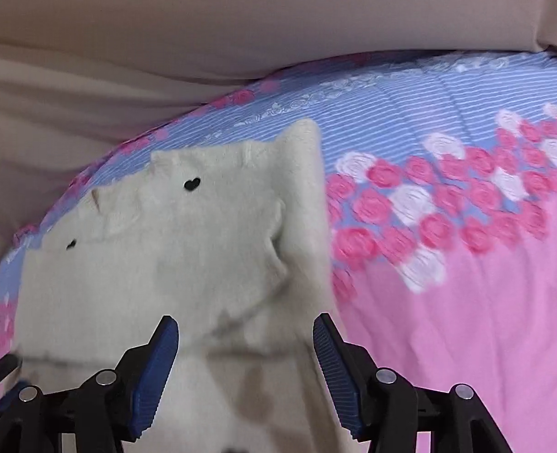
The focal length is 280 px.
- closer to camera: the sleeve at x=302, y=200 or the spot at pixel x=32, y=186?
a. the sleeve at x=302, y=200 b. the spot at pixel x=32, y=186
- a
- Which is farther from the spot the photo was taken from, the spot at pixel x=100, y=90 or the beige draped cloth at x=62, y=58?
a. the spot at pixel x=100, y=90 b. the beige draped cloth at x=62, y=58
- a
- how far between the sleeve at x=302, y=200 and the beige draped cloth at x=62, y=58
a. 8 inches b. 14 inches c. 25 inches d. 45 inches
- b
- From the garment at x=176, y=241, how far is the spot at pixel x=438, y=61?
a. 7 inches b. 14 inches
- b
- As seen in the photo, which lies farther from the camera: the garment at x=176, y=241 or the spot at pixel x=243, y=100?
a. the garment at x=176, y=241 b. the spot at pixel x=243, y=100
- b
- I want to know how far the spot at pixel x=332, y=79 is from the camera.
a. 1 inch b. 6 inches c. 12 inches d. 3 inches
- c
